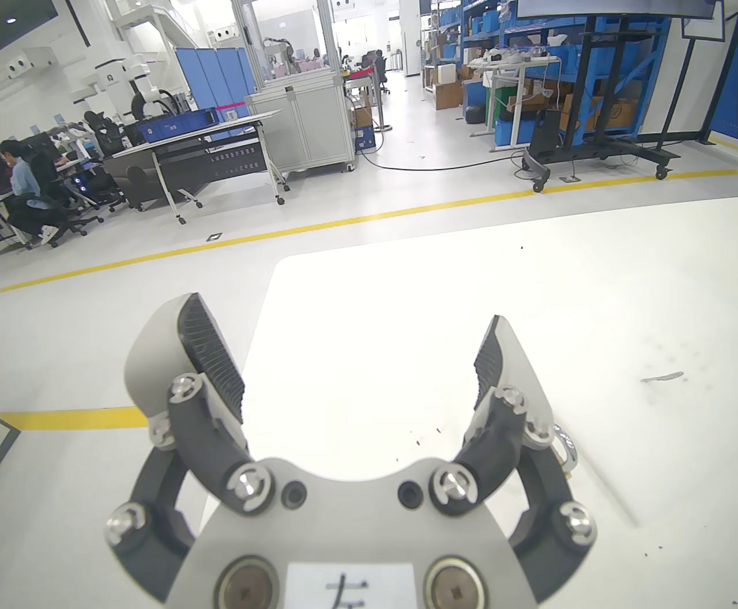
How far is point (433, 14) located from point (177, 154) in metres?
5.71

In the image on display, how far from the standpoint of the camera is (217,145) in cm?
235.5

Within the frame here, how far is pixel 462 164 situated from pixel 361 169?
3.400 feet

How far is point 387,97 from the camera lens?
5.76 m

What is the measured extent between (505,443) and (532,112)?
363.8 centimetres

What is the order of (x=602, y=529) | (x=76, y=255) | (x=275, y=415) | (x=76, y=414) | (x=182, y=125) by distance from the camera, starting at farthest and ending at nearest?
(x=76, y=255) → (x=182, y=125) → (x=76, y=414) → (x=275, y=415) → (x=602, y=529)

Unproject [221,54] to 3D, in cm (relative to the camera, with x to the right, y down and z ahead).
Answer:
(-187.2, -339.2, 352.0)

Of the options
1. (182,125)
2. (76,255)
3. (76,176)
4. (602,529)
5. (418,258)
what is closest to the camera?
(602,529)

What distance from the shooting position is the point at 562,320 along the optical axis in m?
0.32

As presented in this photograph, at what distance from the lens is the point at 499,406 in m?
0.08

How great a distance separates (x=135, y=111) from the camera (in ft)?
8.92

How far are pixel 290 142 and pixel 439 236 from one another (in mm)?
2903

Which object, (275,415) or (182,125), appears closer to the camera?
(275,415)

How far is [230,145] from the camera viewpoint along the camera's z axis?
2.41 metres

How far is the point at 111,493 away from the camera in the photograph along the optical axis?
90.3 centimetres

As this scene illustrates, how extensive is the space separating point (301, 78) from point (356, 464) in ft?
11.16

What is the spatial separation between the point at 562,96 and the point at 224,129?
10.085 ft

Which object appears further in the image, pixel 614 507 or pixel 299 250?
pixel 299 250

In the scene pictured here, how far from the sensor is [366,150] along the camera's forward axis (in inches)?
139.88

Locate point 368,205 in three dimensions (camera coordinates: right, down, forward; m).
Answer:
(0.080, -0.825, 2.306)

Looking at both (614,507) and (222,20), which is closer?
(614,507)

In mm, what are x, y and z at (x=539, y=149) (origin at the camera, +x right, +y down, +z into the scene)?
(1448, -1234, 2125)

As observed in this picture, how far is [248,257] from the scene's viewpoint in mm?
1916
